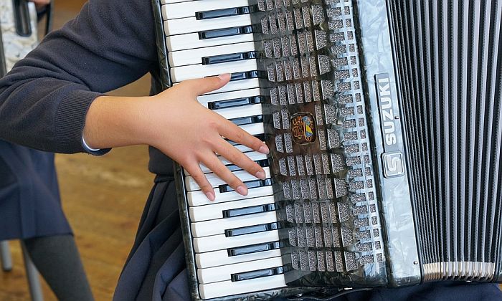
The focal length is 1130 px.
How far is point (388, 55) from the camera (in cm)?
132.8
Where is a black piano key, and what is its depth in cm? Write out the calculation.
Pixel: (224, 12)
Edge pixels: (195, 16), (256, 8)
Apparent span = sqrt((256 - 195)^2 + (16 - 8)^2) = 62 px
Real span: about 7.7 cm
Distance = focal length * real span / apparent span = 1130 * 7.7 / 62 = 140.3 cm
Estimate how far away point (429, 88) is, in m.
1.361
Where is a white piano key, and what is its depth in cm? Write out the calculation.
Pixel: (203, 43)
Edge pixels: (166, 43), (254, 38)
Apparent span = sqrt((254 - 166)^2 + (43 - 38)^2) = 88 px
Real span: about 11.0 cm
Distance = focal length * real span / apparent span = 1130 * 11.0 / 88 = 141.2 cm
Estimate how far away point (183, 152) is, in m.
1.399
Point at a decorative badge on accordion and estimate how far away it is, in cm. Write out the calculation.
Pixel: (389, 128)
Edge pixels: (382, 73), (395, 176)
Apparent span = sqrt((395 - 382)^2 + (176 - 73)^2) = 104 px
Real span: about 12.3 cm
Distance = focal length * real span / apparent span = 1130 * 12.3 / 104 = 133.6 cm
